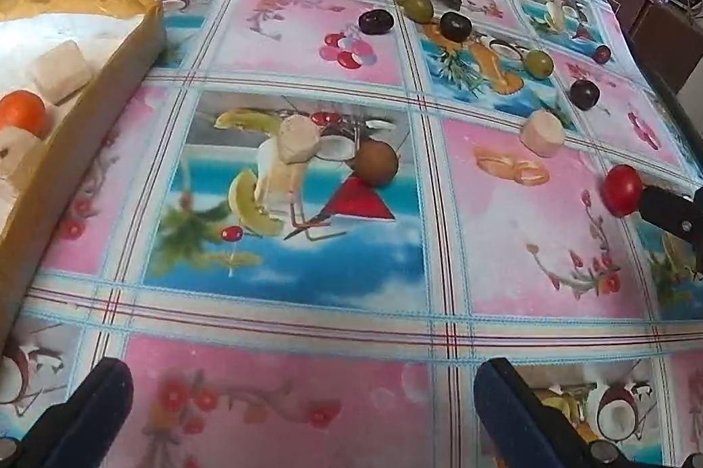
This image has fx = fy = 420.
1. Tell me if the small round brown fruit @ [374, 164] is wider than 5 centimetres. Answer yes or no.
no
